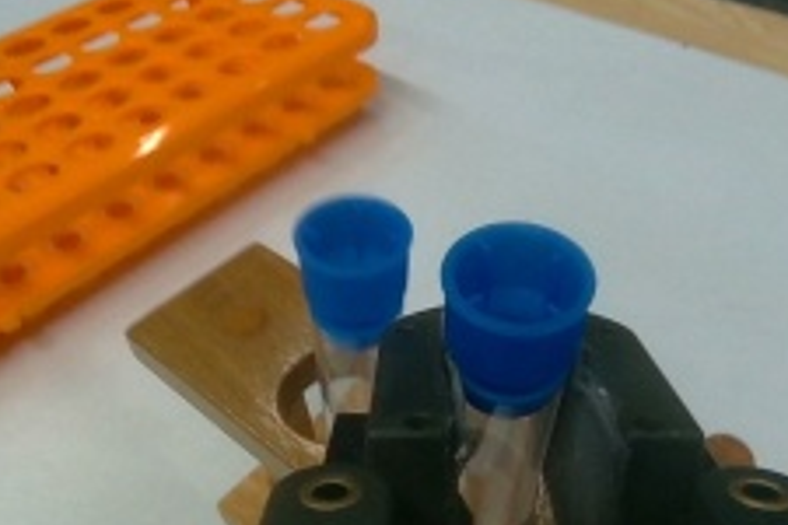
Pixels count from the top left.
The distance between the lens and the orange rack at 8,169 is 10 in.
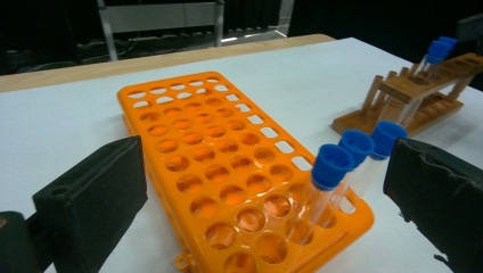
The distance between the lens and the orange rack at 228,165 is 8 in.
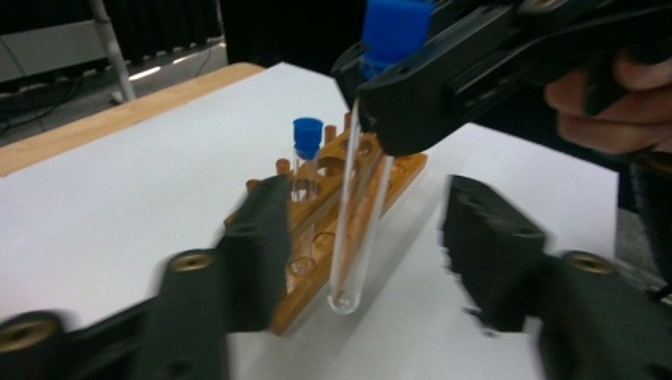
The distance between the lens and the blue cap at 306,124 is 7 in.
